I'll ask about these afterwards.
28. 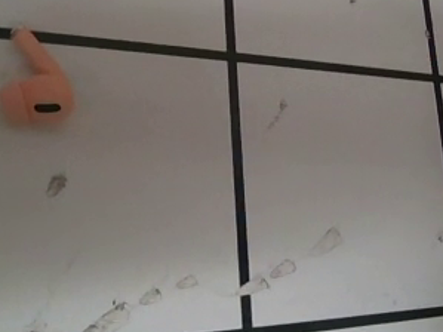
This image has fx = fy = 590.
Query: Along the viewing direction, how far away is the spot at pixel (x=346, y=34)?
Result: The distance between the camera and the spot at pixel (x=346, y=34) comes out to 0.242m.
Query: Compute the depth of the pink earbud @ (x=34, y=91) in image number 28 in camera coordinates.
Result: From where the picture was taken, the pink earbud @ (x=34, y=91) in image number 28 is about 0.187m away.
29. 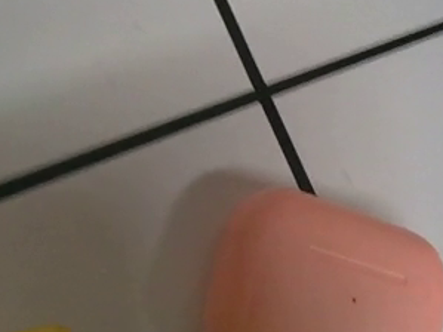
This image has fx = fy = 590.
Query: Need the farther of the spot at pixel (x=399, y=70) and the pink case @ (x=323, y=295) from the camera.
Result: Between the spot at pixel (x=399, y=70) and the pink case @ (x=323, y=295), the one lying at greater depth is the spot at pixel (x=399, y=70).
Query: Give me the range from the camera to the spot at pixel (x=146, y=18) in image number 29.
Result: In camera coordinates, the spot at pixel (x=146, y=18) in image number 29 has a depth of 0.151m.
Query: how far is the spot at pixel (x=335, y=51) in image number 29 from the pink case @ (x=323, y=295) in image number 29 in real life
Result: The pink case @ (x=323, y=295) in image number 29 and the spot at pixel (x=335, y=51) in image number 29 are 0.075m apart.
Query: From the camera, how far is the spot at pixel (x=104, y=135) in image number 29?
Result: The spot at pixel (x=104, y=135) in image number 29 appears at a camera distance of 0.142m.
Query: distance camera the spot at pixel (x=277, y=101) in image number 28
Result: The spot at pixel (x=277, y=101) in image number 28 appears at a camera distance of 0.224m.
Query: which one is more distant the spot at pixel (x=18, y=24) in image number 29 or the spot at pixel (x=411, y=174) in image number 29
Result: Of the spot at pixel (x=18, y=24) in image number 29 and the spot at pixel (x=411, y=174) in image number 29, the one farther from the camera is the spot at pixel (x=411, y=174) in image number 29.
